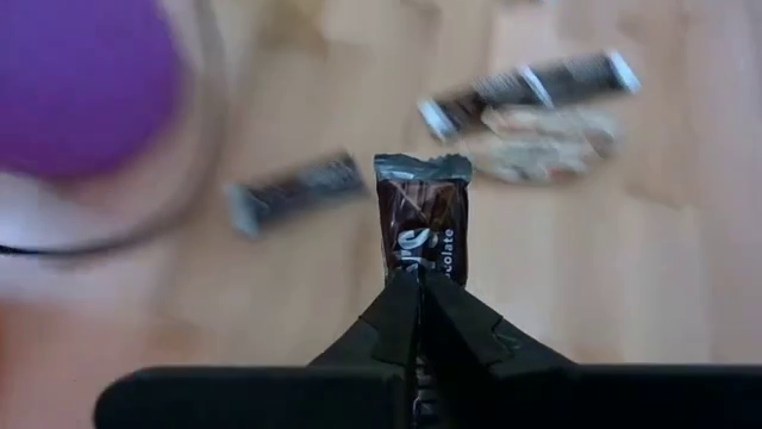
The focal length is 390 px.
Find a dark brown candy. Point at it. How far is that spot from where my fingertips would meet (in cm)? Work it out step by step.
Where the fingertips would meet: at (420, 285), depth ≈ 11.0 cm
Dark brown candy: at (419, 185), depth ≈ 11.5 cm
Ahead = object depth − fingertip depth = 11.5 − 11.0 = 0.5 cm
Right of the fingertips ≈ 0.0 cm
Down from the fingertips ≈ -2.9 cm
Total distance = √(ahead² + right² + down²) = √(0.5² + 0.0² + (-2.9)²) = 2.9 cm
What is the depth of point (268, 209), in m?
0.231
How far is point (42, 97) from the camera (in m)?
0.182
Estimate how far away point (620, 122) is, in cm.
25.4
